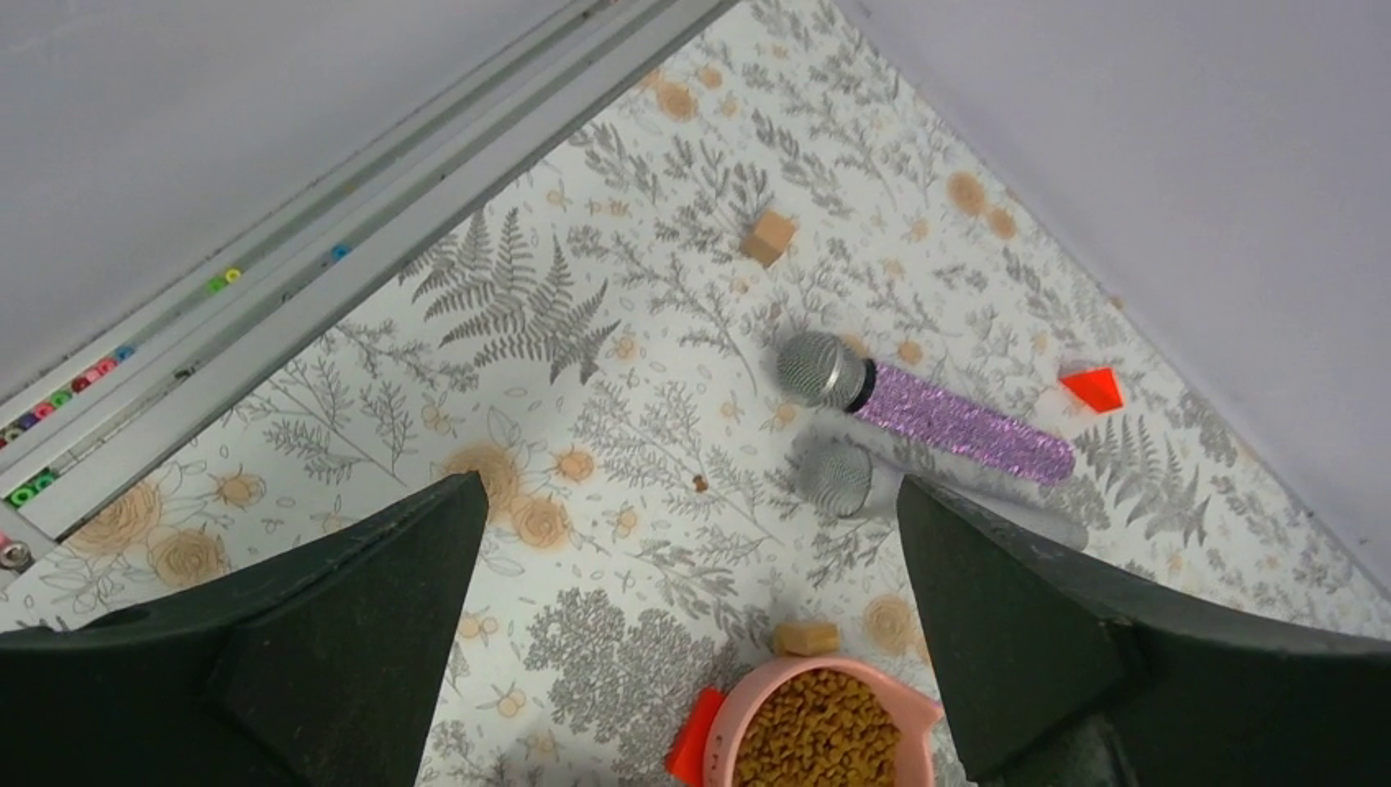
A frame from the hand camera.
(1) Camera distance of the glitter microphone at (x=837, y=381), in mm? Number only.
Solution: 443
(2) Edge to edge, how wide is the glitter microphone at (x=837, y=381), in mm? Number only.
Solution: 39
